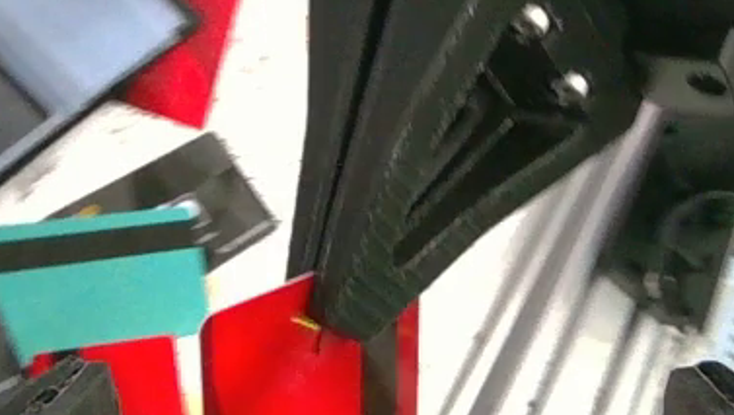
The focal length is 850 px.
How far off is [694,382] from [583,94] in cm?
8.5

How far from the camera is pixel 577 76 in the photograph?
0.16 meters

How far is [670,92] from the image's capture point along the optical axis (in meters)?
0.17

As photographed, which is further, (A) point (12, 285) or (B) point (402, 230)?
(A) point (12, 285)

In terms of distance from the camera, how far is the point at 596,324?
0.43 metres

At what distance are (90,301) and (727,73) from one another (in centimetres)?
25.4

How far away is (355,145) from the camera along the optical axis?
147mm

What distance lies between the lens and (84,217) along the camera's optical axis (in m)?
0.34

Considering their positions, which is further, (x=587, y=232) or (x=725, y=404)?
(x=587, y=232)

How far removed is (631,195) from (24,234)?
0.31m

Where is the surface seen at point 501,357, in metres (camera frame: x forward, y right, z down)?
(0.403, 0.063, 0.069)

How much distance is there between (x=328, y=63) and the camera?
154 millimetres

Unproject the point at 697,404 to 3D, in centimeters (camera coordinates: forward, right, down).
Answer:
(8.6, 3.3, 1.9)

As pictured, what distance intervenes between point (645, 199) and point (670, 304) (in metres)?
0.06

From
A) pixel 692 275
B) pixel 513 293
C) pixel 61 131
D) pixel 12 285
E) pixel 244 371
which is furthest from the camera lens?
pixel 692 275

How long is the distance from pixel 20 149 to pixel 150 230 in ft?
0.20

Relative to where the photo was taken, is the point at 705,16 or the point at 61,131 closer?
the point at 705,16

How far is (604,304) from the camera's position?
44.0cm

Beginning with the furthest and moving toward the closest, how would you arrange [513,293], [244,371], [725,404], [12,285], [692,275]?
[692,275]
[513,293]
[12,285]
[244,371]
[725,404]

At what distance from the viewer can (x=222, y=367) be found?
14.4 cm

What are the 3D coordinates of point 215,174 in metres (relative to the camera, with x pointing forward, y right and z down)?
(0.373, -0.067, -0.015)

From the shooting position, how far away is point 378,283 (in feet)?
0.50

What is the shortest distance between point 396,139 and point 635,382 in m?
0.33
